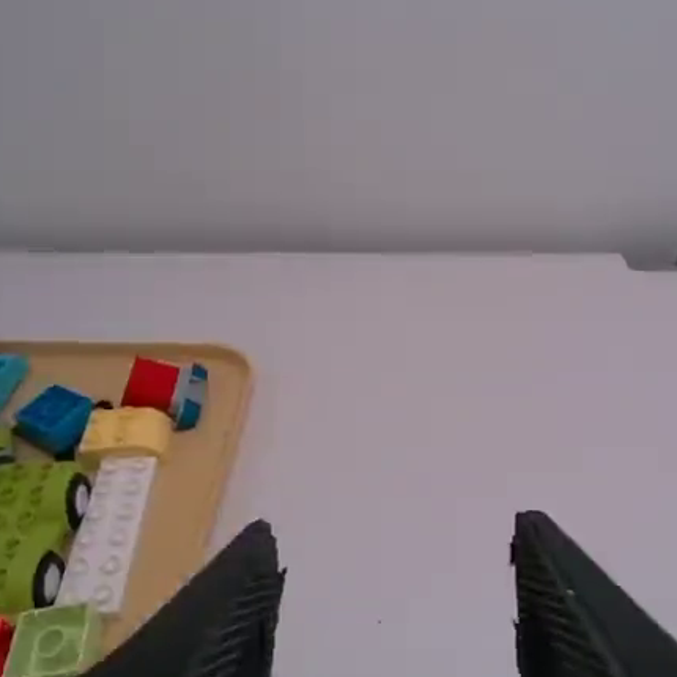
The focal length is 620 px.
remaining TCP advance to the white studded plate at [109, 534]: 174 millimeters
gripper advance to level with the light yellow brick at [125, 435]: 230 millimeters
the light yellow brick at [125, 435] left-right relation to gripper: left
gripper lateral delta to the white studded plate at [109, 534]: left 153 millimeters
